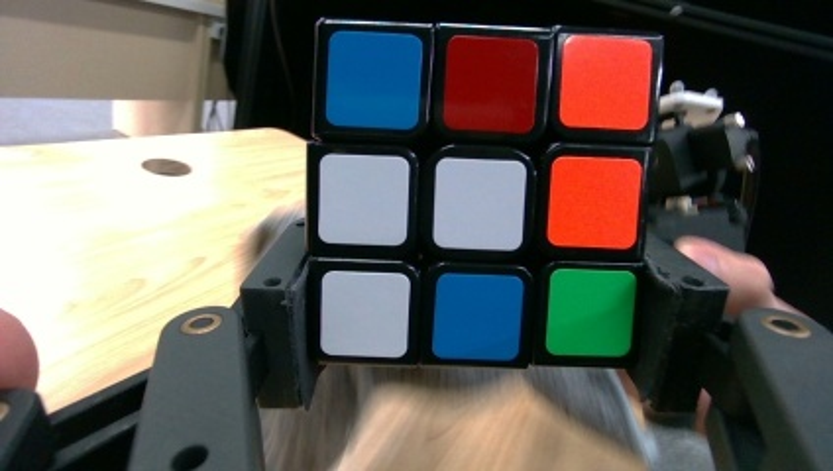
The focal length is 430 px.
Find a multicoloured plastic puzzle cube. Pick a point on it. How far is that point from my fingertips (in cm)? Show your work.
Where the fingertips would meet: pixel (452, 263), depth ~ 11.4 cm
Multicoloured plastic puzzle cube: pixel (484, 122), depth ~ 7.6 cm
Forward = object depth - fingertip depth = 7.6 - 11.4 = -3.8 cm
Right of the fingertips ~ 0.3 cm
Down from the fingertips ~ -2.8 cm
Distance = sqrt(forward**2 + right**2 + down**2) = sqrt((-3.8)**2 + 0.3**2 + (-2.8)**2) = 4.7 cm
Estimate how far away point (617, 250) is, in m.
0.079
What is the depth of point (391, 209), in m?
0.080
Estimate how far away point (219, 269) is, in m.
0.332
